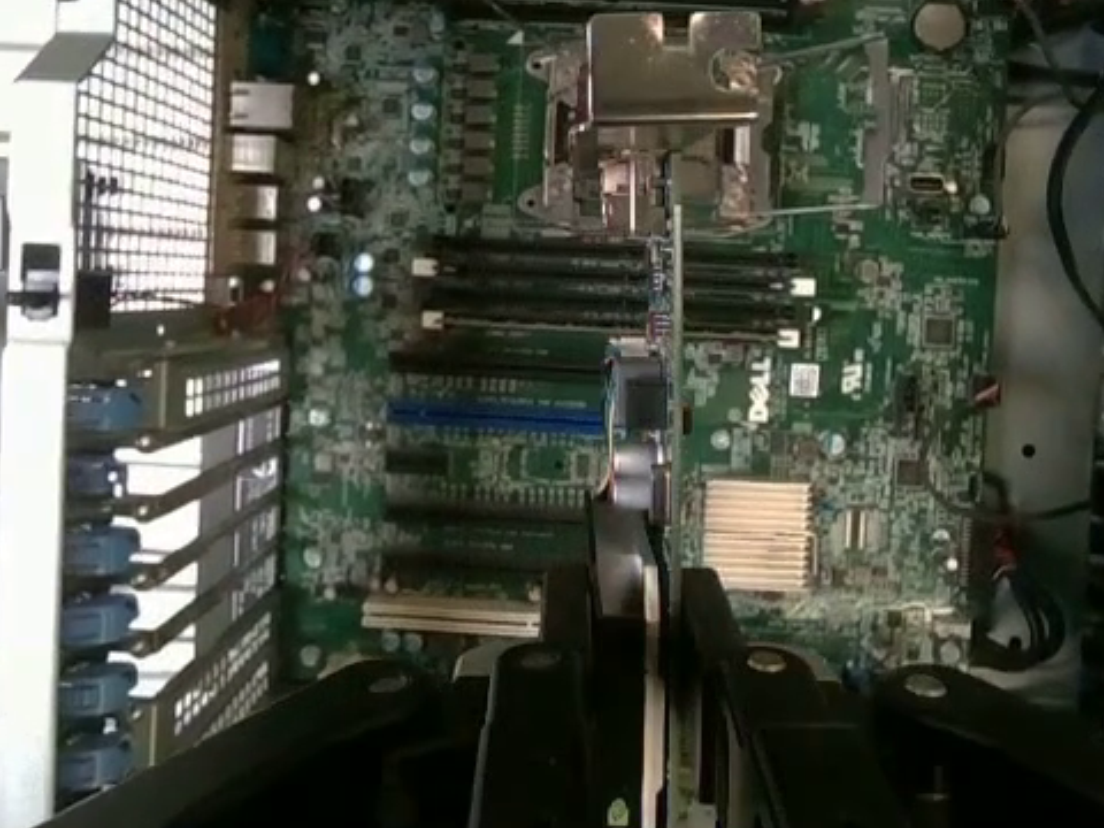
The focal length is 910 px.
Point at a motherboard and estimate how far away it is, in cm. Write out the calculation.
Pixel: (461, 288)
Endpoints: (282, 294), (995, 285)
Span in the image = √((995 - 282)² + (294 - 285)²) = 713 px
True span ≈ 28.8 cm
Depth = focal length · true span / span in the image = 910 · 28.8 / 713 = 36.8 cm
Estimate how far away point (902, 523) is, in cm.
36.4
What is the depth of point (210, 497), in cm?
30.2
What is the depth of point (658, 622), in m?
0.130
